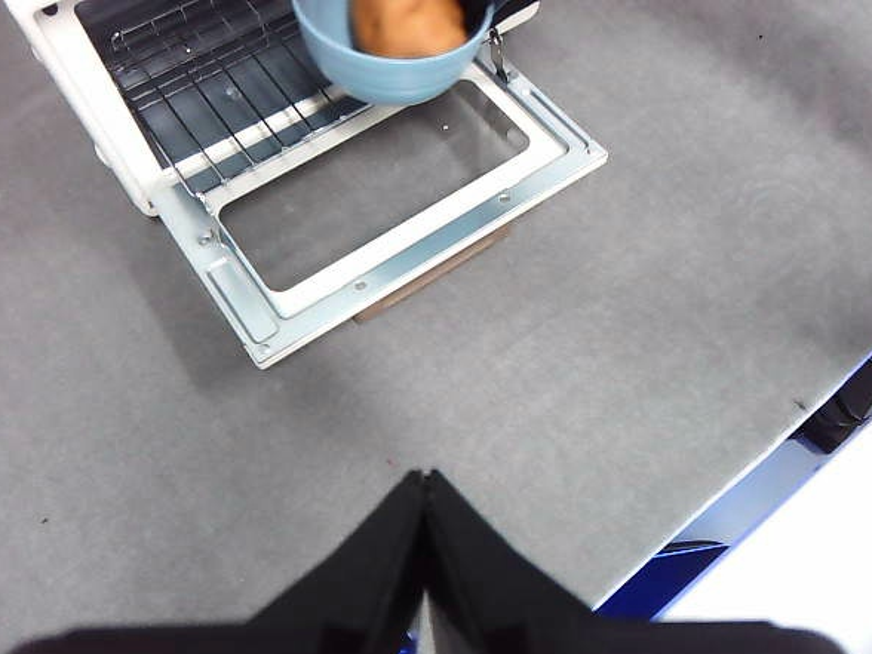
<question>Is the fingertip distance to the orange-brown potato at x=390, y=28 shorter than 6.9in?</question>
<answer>no</answer>
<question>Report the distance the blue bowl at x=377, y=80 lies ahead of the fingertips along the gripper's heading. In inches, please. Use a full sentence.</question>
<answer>Looking down the gripper's axis, the fingertips are behind the blue bowl at x=377, y=80 by 14.1in.</answer>
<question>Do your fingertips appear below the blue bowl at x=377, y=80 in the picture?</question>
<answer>Yes.</answer>
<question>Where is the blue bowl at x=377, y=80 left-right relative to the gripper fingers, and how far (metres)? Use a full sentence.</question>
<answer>Lining my fingers up with the blue bowl at x=377, y=80 takes a sideways move of 0.030m left.</answer>
